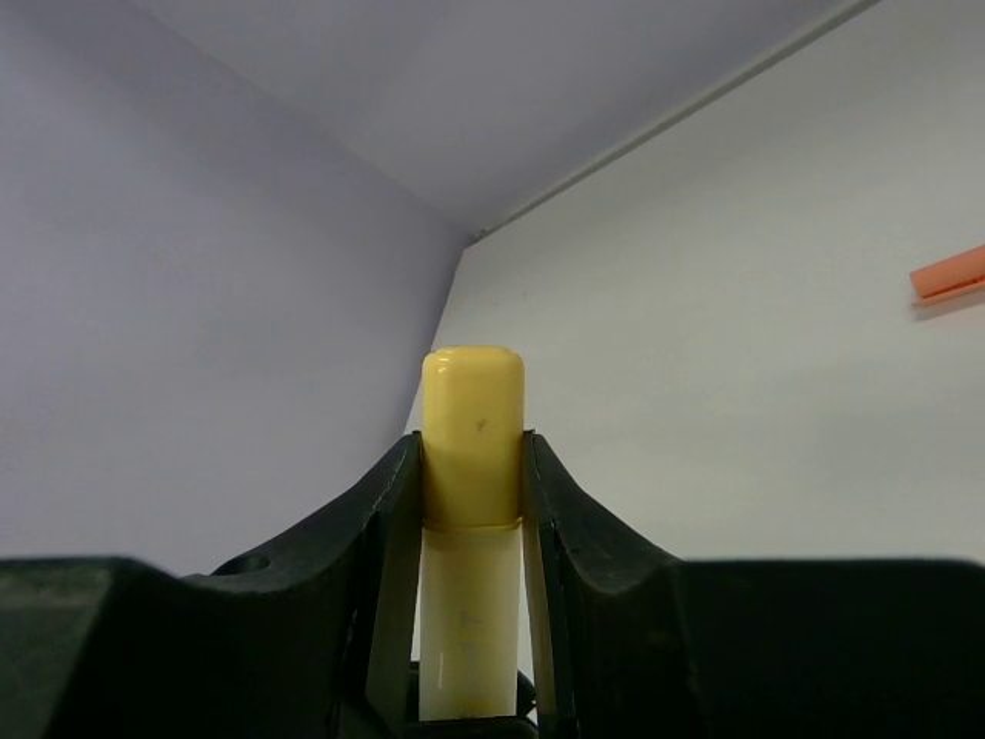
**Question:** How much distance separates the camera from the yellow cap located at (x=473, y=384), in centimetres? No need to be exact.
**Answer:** 13 centimetres

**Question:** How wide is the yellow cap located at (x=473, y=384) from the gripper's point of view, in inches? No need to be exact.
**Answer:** 1 inch

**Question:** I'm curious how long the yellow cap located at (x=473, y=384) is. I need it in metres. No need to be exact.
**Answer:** 0.04 metres

